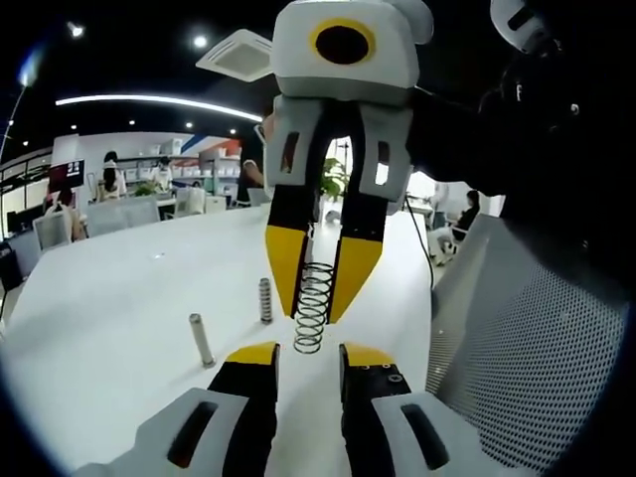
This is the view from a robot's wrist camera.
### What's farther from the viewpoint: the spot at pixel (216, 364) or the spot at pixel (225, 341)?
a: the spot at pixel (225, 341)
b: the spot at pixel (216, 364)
a

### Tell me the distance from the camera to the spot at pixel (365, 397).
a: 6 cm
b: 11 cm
a

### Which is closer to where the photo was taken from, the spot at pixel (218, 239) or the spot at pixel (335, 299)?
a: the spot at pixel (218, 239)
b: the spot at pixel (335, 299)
b

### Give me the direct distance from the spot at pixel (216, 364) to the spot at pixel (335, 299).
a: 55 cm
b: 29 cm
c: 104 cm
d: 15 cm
d

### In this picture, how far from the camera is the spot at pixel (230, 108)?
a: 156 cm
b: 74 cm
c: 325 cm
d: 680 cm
c

